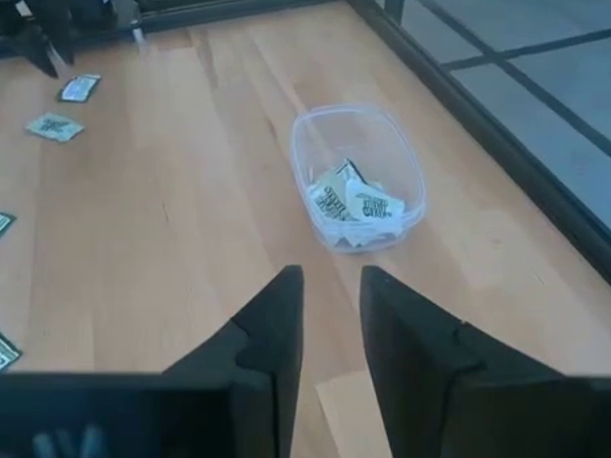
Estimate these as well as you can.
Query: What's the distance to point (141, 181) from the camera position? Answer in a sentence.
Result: The estimated depth of point (141, 181) from the camera is 15.9 inches.
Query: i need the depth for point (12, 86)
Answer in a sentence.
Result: In camera coordinates, point (12, 86) has a depth of 19.8 inches.
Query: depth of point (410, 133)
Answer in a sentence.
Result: Relative to the camera, point (410, 133) sits at a depth of 17.7 inches.
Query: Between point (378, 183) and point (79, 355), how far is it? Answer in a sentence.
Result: As the crow flies, point (79, 355) to point (378, 183) is 10.7 inches.
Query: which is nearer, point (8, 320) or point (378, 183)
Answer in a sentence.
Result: From the camera's viewpoint, the closer of point (8, 320) and point (378, 183) is point (8, 320).
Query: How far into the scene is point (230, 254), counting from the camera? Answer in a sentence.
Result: Point (230, 254) appears at a camera distance of 13.9 inches.
